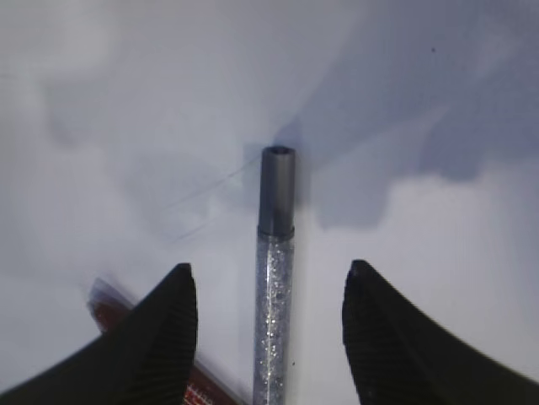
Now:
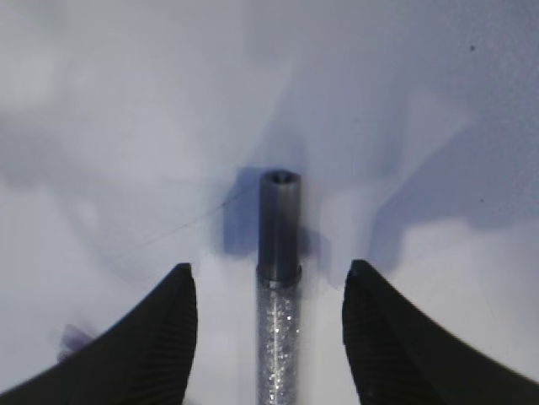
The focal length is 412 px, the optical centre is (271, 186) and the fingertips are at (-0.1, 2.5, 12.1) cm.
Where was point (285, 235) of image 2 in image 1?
[281, 197]
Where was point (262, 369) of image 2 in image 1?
[259, 315]
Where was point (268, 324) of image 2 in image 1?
[265, 273]
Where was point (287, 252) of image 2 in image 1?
[282, 210]
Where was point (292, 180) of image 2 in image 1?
[289, 152]
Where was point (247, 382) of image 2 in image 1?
[248, 324]
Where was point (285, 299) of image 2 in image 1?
[280, 252]
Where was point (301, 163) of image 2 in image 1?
[297, 139]
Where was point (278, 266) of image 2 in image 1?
[275, 222]
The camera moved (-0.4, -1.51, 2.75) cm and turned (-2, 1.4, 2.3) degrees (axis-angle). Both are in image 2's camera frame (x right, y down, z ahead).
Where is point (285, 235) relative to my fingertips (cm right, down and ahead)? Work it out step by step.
Same point in image 1: (281, 197)
Lens distortion: small
Corrected for the turn = (281, 197) rotated by (2, -1.4, -2.3) degrees = (271, 182)
Disparity in y = 182 - 235 = -53 px
Pixels from centre = 182 - 186 = -4 px
Depth = (focal length * move down - pixels from centre * move ahead) / disparity = (412 * (-1.51) - (-4) * 2.75) / (-53) = (-622.12 - (-11)) / (-53) = -611.12 / (-53) = 11.5 cm
Right of the camera = (x - centre x) * depth / focal length = (285 - 271) * 11.5 / 412 = 0.4 cm
Down from the camera = (y - centre y) * depth / focal length = (235 - 186) * 11.5 / 412 = 1.4 cm
Offset = (right, down, depth) - fingertips = (0.4, 1.4, 11.5) - (-0.1, 2.5, 12.1) = (0.5, -1.1, -0.6) cm
Between the fingers? maybe
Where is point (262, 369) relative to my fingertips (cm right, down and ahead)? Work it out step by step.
Same point in image 1: (259, 315)
Lens distortion: small
Corrected for the turn = (259, 315) rotated by (2, -1.4, -2.3) degrees = (254, 300)
Disparity in y = 300 - 369 = -69 px
Pixels from centre = 300 - 186 = 114 px
Depth = (focal length * move down - pixels from centre * move ahead) / disparity = (412 * (-1.51) - 114 * 2.75) / (-69) = (-622.12 - 313.5) / (-69) = -935.62 / (-69) = 13.6 cm
Right of the camera = (x - centre x) * depth / focal length = (262 - 271) * 13.6 / 412 = -0.3 cm
Down from the camera = (y - centre y) * depth / focal length = (369 - 186) * 13.6 / 412 = 6.0 cm
Offset = (right, down, depth) - fingertips = (-0.3, 6.0, 13.6) - (-0.1, 2.5, 12.1) = (-0.2, 3.5, 1.5) cm
Between the fingers? no
